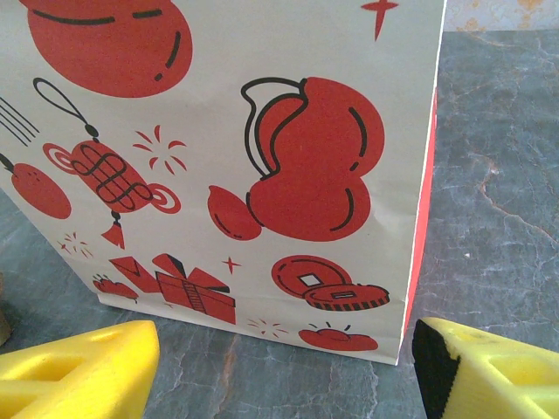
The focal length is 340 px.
Depth estimate for the grey stone-patterned table at (507, 175), please.
About 27.6cm.
Is the spot at pixel (342, 33) nearer than 10cm to the camera or not? (yes/no)
Yes.
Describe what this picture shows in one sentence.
A white paper bag printed with red and black festive drawings, including a gourd, coins and a gift box, stands on a grey marbled surface in front of two yellow gripper fingers.
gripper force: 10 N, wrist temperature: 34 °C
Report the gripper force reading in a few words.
10 N
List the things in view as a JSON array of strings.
["white paper bag with red and black drawings", "grey marbled surface", "yellow gripper finger on the left", "yellow gripper finger on the right", "partly visible brown object at the left edge", "pale patterned surface at the top right"]
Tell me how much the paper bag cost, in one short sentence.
I can't tell the bag's price from the photo.
